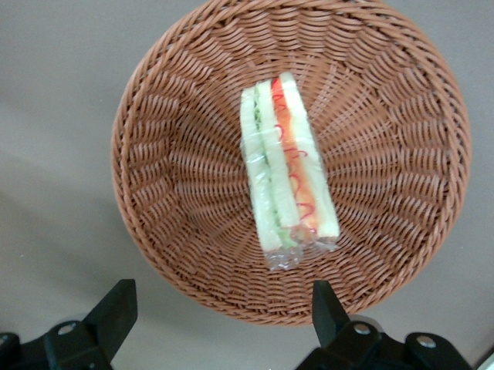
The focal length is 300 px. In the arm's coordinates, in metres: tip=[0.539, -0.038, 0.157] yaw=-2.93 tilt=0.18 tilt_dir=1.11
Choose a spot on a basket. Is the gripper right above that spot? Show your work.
Basket: pixel (178, 153)
Going straight down, the gripper lands at: (252, 199)
Offset right in the picture ≈ -0.073 m
Offset up in the picture ≈ 0.044 m
Picture right, in the arm's axes = (cos(yaw), sin(yaw)) = (cos(-2.93), sin(-2.93)) = (-0.978, -0.210)
Picture up, in the arm's axes = (-sin(yaw), cos(yaw)) = (0.210, -0.978)
Move = offset right * picture right + offset up * picture up = -0.073 * (-0.978, -0.210) + 0.044 * (0.210, -0.978) = (0.081, -0.028) m
Goal = tip + move = (0.539, -0.038) + (0.081, -0.028) = (0.620, -0.066) m
Distance to move = sqrt(0.081^2 + (-0.028)^2) = 0.086 m
Lined up (within 0.02 m)? 0.086 >= 0.02, so no
